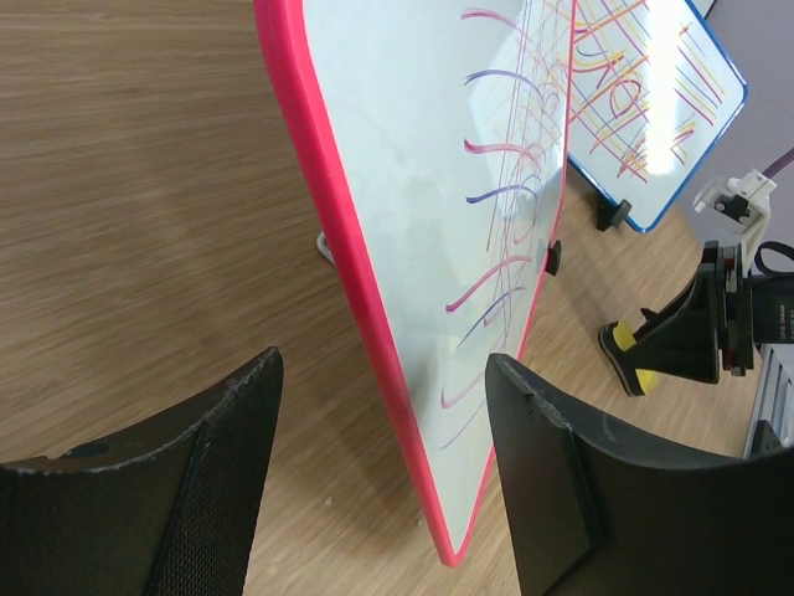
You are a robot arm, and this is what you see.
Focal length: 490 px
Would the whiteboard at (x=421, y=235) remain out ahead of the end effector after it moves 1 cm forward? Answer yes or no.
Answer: yes
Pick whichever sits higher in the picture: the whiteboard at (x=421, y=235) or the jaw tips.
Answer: the whiteboard at (x=421, y=235)
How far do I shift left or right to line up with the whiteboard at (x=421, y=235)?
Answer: right 1.0 cm
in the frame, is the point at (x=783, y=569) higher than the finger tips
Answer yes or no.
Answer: no
